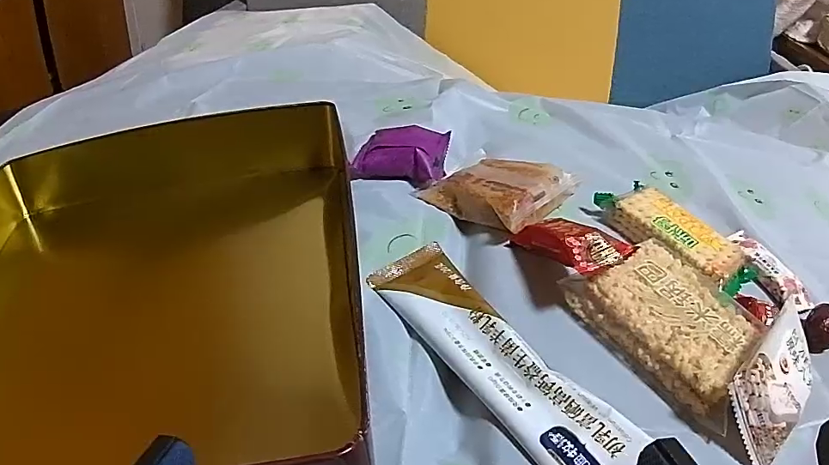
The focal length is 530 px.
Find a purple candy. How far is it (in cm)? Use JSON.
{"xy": [411, 155], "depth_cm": 34.1}
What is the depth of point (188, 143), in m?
0.341
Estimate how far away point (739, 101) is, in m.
0.831
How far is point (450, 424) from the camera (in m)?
0.214
